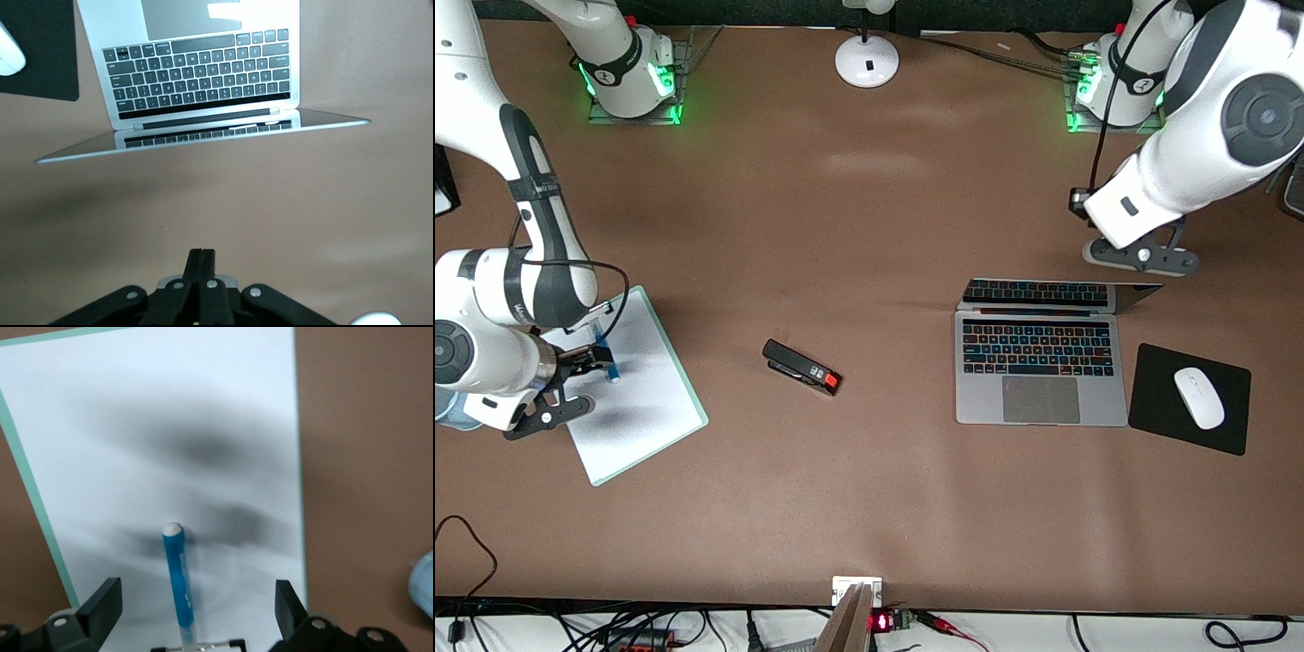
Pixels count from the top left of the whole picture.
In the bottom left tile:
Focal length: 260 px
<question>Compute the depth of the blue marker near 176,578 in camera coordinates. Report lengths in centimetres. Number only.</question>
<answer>22.1</answer>
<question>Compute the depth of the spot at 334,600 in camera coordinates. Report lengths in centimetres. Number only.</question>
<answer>24.6</answer>
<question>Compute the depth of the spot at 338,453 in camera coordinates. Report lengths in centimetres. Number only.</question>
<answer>20.4</answer>
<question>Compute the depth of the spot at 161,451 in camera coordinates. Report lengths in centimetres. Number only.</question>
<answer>20.3</answer>
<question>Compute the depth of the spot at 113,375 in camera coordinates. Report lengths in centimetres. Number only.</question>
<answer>18.7</answer>
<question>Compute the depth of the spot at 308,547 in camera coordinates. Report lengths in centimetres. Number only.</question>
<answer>22.9</answer>
